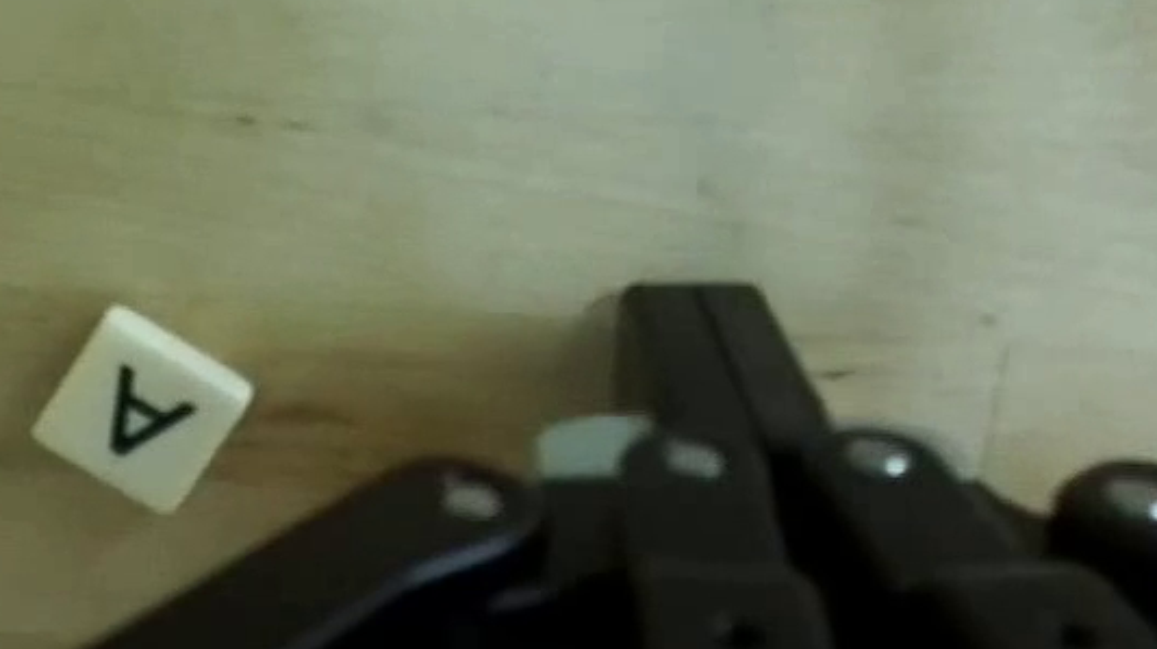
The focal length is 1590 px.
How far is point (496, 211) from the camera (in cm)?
17.2
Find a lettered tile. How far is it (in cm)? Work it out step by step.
Position in the image: (148, 406)
Edge pixels: (73, 367), (213, 455)
Size in the image = sqrt((213 - 73)**2 + (455 - 367)**2) = 165 px
Physical size ~ 1.9 cm
Distance from the camera = focal length * physical size / size in the image = 1590 * 1.9 / 165 = 18.3 cm
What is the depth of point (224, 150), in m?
0.17
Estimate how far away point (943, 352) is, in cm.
17.5
